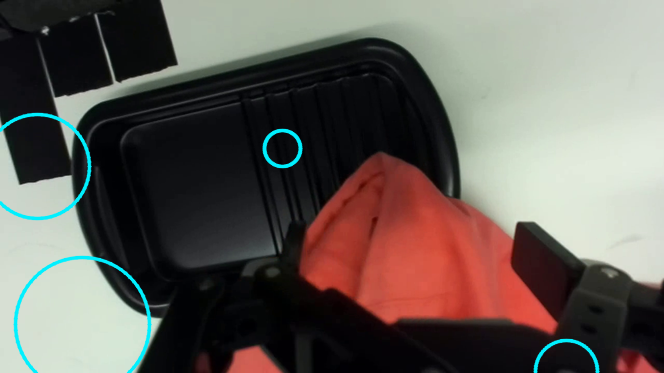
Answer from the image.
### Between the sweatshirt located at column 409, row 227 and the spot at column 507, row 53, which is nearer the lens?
The sweatshirt located at column 409, row 227, it seems.

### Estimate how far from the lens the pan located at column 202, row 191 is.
I'd say 0.29 metres.

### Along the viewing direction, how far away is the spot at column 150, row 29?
I'd say 0.27 metres.

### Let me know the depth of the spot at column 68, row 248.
Roughly 0.30 metres.

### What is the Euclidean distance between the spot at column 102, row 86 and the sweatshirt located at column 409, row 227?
Approximately 0.25 metres.

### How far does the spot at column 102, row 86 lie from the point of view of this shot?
The spot at column 102, row 86 sits about 0.29 metres away.

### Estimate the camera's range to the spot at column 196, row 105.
0.27 metres from the camera.

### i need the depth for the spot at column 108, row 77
The depth is 0.28 metres.

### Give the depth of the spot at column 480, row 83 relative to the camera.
The spot at column 480, row 83 sits about 0.25 metres away.

